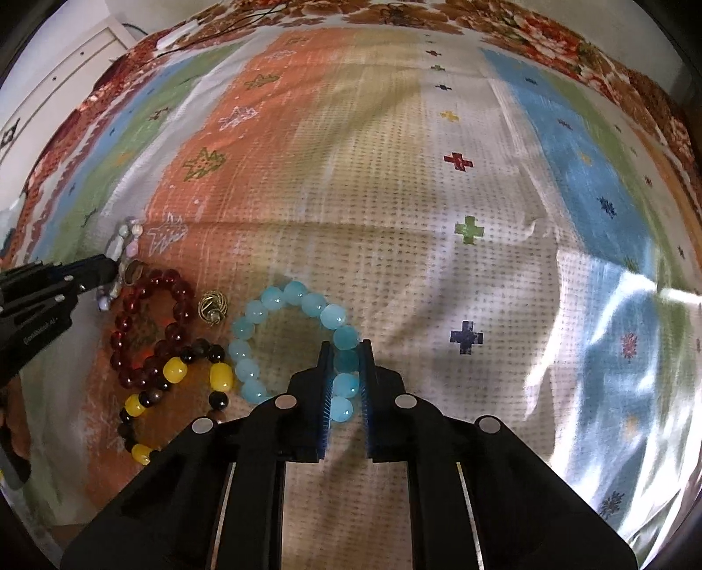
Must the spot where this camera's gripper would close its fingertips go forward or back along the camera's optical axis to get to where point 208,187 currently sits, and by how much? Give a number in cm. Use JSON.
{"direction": "forward", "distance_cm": 3.4}

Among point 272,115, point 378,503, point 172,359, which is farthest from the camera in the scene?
point 272,115

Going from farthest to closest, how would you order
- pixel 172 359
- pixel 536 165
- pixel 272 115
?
pixel 272 115
pixel 536 165
pixel 172 359

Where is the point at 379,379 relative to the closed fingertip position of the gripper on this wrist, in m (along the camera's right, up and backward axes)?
(0.009, 0.004, 0.038)

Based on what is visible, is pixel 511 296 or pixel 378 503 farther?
pixel 511 296

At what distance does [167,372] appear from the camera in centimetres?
11.3

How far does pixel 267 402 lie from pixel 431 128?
0.196m

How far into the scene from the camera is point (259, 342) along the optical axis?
0.122m

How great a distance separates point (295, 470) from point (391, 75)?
31.6cm

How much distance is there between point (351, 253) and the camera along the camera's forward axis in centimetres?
13.3

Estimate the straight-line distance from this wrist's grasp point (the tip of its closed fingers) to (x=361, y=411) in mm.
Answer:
28

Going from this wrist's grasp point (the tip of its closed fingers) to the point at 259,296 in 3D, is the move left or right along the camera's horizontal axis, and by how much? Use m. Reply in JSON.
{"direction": "left", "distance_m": 0.046}

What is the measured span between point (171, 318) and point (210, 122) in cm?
18.9

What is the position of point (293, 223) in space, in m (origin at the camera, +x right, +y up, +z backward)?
(-0.031, 0.035, -0.143)

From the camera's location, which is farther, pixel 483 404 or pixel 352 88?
pixel 352 88

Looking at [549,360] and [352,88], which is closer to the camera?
[549,360]

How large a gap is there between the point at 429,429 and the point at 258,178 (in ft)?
0.547

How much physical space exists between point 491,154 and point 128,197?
298 millimetres

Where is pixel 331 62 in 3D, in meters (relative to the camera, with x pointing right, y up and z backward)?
(-0.020, 0.249, -0.221)

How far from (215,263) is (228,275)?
0.013 meters

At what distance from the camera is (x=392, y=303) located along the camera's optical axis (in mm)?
123

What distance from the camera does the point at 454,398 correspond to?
10.5 centimetres

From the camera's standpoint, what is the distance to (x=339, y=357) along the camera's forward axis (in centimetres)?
11.5

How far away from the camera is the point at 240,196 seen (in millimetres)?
156

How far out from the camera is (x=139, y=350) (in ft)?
0.407

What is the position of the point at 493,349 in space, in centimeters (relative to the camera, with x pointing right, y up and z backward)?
(6.7, -2.9, -11.1)

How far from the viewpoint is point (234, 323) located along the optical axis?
0.411 ft
